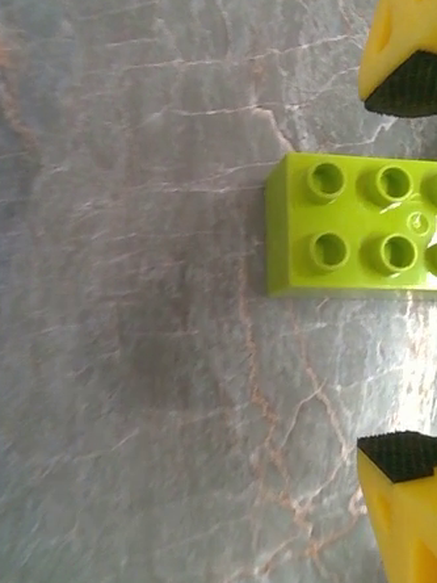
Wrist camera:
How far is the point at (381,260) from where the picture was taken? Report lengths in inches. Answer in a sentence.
Relative to the camera, the point at (381,260) sits at a depth of 4.6 in.

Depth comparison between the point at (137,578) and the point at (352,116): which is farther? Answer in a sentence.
Depth comparison of the point at (137,578) and the point at (352,116): the farther is the point at (352,116).

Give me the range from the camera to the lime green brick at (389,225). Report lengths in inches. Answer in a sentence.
From where the picture was taken, the lime green brick at (389,225) is about 4.8 in away.

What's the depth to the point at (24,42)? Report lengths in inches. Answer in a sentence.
The camera is separated from the point at (24,42) by 5.1 in.

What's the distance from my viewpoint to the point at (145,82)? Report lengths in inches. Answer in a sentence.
By my estimate, the point at (145,82) is 5.3 in from the camera.

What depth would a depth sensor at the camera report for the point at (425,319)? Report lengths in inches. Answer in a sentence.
Along the camera's viewing axis, the point at (425,319) is 5.5 in out.

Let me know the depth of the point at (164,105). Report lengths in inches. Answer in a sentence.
The range from the camera to the point at (164,105) is 5.3 in.

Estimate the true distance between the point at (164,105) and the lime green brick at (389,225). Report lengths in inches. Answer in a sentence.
From the point at (164,105) to the lime green brick at (389,225) it is 2.6 in.

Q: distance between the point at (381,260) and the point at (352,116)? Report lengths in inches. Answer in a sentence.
Taking depth into account, the point at (381,260) and the point at (352,116) are 2.0 in apart.

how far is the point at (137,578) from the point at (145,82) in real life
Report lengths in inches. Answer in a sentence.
The Euclidean distance from the point at (145,82) to the point at (137,578) measures 4.8 in.

